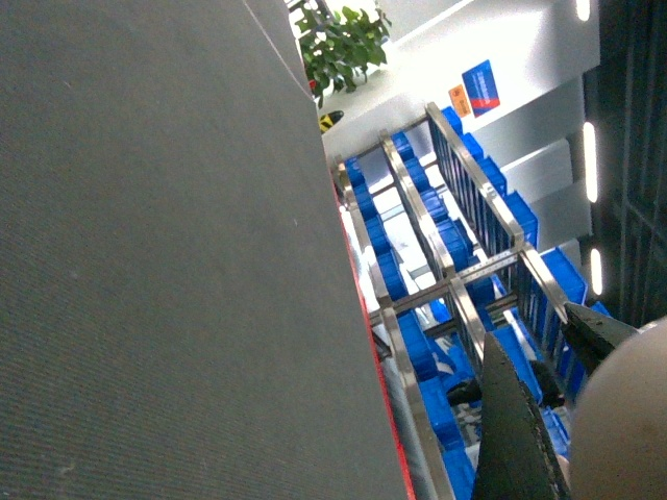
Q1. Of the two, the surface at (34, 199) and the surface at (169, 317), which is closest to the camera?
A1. The surface at (34, 199), by the look of it.

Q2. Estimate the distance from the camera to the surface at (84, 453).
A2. Around 19.3 centimetres.

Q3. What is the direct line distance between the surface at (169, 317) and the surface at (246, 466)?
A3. About 11.2 centimetres apart.

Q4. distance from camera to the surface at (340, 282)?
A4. I'd estimate 68.2 centimetres.

